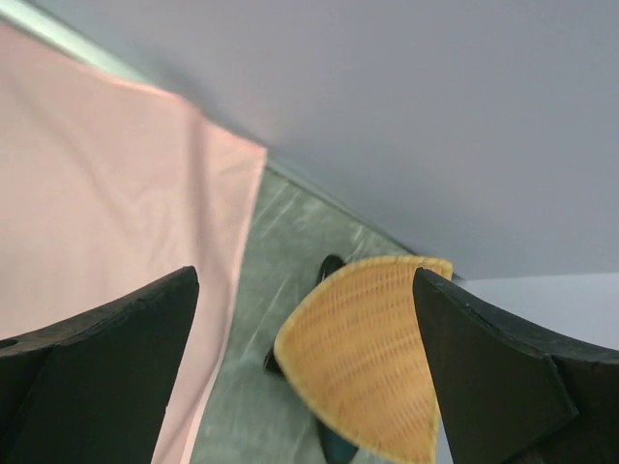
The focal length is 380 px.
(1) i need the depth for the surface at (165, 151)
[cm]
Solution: Looks like 37.4cm.
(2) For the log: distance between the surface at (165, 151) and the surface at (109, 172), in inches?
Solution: The distance is about 2.2in.
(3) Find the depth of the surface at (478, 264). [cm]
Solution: Roughly 51.3cm from the viewpoint.
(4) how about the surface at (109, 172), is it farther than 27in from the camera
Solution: no
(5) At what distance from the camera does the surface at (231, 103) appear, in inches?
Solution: I'd say 14.6in.
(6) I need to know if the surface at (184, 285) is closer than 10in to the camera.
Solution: yes
